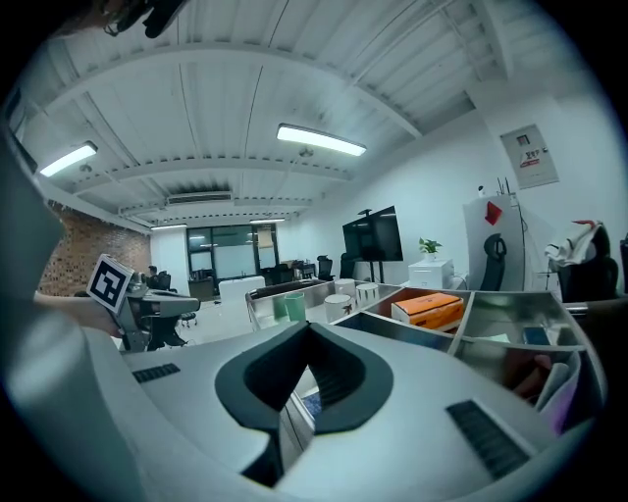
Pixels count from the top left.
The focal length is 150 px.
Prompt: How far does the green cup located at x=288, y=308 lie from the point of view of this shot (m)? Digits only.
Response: 0.46

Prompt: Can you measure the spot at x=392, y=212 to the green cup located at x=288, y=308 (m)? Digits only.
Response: 1.69

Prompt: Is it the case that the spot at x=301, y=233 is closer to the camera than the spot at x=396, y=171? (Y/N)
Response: N

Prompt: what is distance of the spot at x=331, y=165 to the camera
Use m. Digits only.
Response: 2.60

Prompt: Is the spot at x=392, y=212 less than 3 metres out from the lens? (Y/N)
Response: Y

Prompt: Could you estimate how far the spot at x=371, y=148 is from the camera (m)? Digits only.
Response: 2.09

